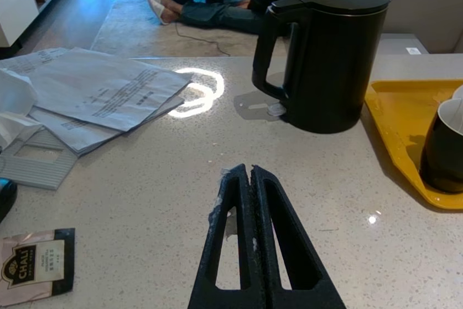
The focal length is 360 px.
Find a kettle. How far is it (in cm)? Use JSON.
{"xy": [334, 19], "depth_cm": 45.1}
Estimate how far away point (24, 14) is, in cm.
254.5
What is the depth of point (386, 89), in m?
0.640
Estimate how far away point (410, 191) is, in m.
0.482
